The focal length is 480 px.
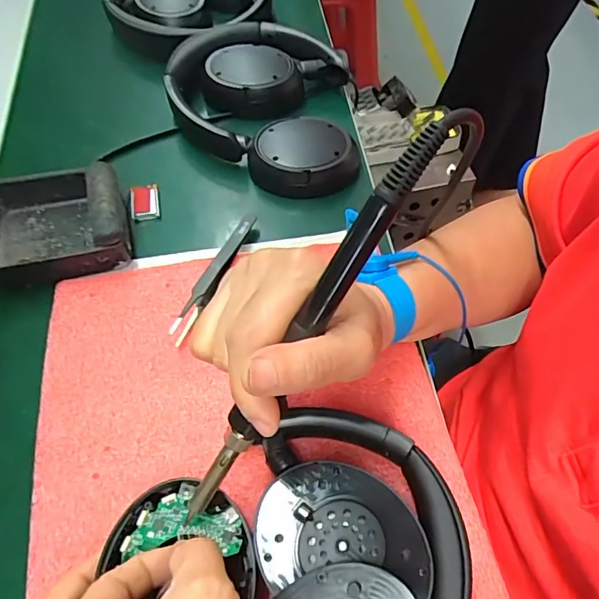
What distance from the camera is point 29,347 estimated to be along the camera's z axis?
0.335m

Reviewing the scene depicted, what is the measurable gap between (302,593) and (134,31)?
495 millimetres

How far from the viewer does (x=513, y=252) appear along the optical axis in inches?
12.55

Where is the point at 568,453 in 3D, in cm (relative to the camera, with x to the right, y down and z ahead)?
(14.8, 8.4, 24.4)

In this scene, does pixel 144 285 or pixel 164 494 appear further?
pixel 144 285

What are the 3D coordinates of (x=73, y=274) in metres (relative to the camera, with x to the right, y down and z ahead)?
(-0.153, -0.016, 0.356)

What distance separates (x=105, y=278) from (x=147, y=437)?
0.400 ft

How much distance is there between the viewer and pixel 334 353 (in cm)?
19.3

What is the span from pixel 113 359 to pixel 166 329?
0.118ft

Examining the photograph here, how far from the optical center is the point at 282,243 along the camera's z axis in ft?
1.230

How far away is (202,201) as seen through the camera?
40.3 cm

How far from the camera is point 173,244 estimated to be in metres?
0.379

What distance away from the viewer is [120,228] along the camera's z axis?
1.132 feet

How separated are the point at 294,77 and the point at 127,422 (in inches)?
12.89

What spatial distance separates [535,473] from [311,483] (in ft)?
0.450

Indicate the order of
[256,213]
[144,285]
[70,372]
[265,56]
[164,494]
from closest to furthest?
[164,494] → [70,372] → [144,285] → [256,213] → [265,56]

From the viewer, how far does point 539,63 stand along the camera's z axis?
837mm

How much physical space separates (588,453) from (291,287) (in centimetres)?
17.7

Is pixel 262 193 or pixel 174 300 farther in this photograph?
pixel 262 193

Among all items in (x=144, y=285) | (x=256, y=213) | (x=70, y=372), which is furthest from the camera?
(x=256, y=213)

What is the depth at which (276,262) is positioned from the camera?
8.44 inches

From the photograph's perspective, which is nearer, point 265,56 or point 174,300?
point 174,300

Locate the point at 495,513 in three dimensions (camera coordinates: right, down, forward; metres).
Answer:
(0.145, 0.159, 0.332)
